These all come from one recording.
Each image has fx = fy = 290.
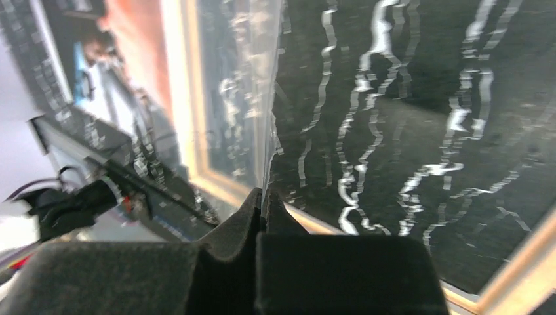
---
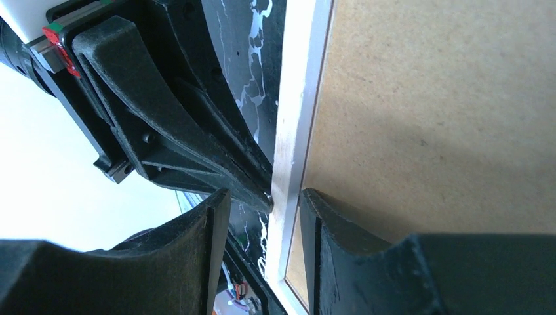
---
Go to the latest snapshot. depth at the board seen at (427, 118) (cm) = 8.3
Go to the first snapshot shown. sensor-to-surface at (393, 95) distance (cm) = 19.7
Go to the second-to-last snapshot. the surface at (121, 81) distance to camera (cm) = 37.0
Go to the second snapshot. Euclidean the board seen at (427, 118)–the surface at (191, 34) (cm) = 10.8
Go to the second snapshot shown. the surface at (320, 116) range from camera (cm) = 12.3
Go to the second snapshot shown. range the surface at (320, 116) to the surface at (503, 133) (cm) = 6.7
